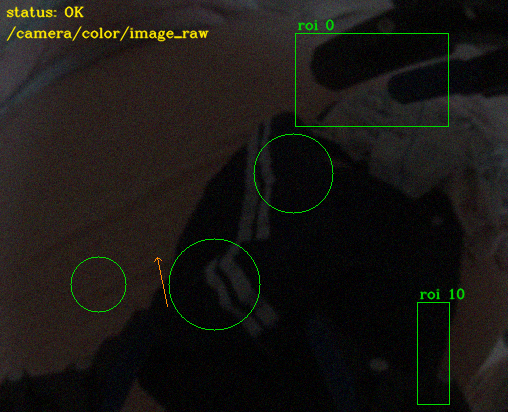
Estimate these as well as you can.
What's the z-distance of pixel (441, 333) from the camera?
The depth is 132 mm.
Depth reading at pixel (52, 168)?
Roughly 274 mm.
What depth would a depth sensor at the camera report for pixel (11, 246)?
205 mm.
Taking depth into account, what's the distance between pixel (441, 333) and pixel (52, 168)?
I'd say 466 mm.
